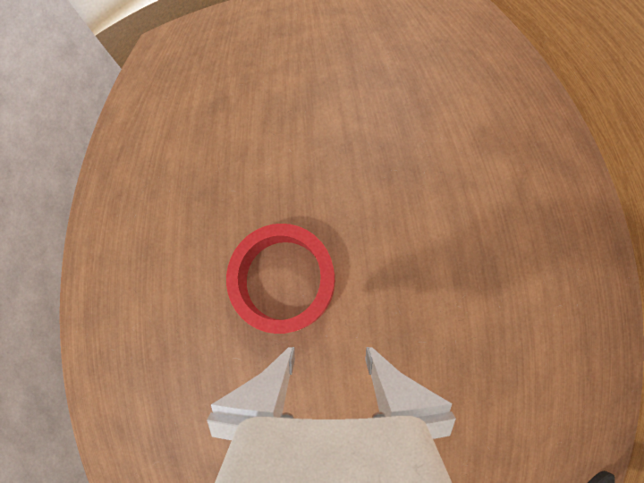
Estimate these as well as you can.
Which one's nearer, the spot at 516,141 or the spot at 190,444?
(1) the spot at 516,141 (2) the spot at 190,444
-> 2
Estimate how far from the lens the spot at 105,400 is.
(1) 23 centimeters (2) 8 centimeters (3) 13 centimeters
-> 1
I'd like the distance from the camera to the spot at 142,249.
(1) 42 centimeters (2) 28 centimeters (3) 19 centimeters (4) 61 centimeters
-> 2
How far away does the spot at 537,224 sit from the point where this was shot?
(1) 25 centimeters (2) 13 centimeters
-> 1
What distance separates the spot at 190,444 from the spot at 559,246?
(1) 48 centimeters (2) 26 centimeters
-> 1
